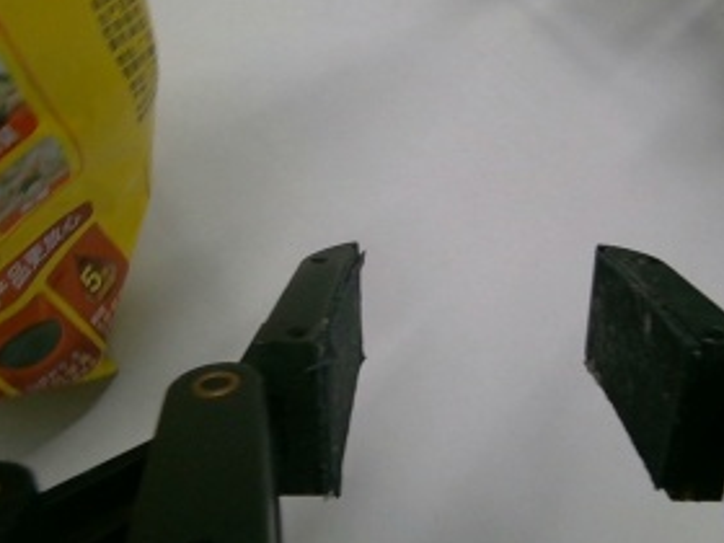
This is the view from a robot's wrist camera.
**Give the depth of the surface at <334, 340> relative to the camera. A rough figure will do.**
8 cm

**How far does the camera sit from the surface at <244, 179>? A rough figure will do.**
18 cm

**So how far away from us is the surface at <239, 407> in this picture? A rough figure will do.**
7 cm

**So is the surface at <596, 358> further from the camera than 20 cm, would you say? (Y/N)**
N

